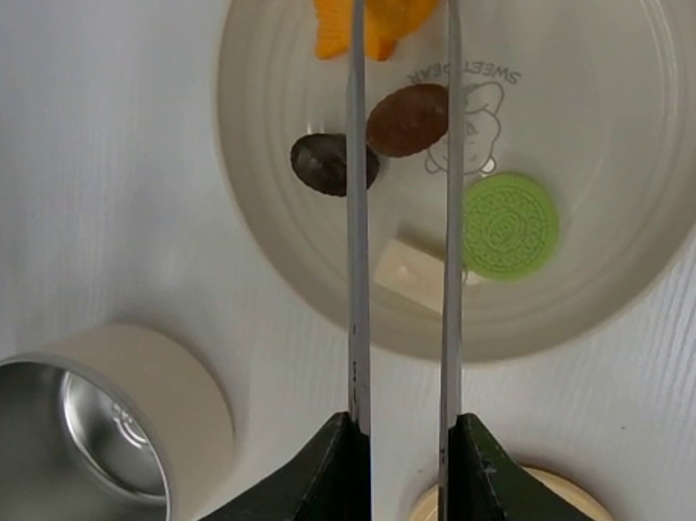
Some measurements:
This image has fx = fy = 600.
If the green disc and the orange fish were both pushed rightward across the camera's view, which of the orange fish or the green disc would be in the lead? the green disc
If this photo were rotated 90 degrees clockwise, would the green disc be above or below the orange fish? below
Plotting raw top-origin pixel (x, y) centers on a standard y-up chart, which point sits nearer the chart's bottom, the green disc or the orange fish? the orange fish
